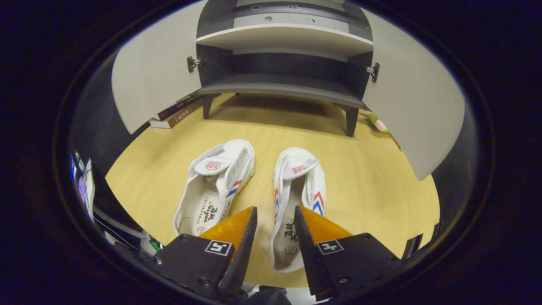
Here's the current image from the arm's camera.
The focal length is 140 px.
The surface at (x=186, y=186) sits 15cm from the camera.
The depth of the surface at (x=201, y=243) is 6cm.
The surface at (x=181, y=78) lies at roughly 22cm from the camera.
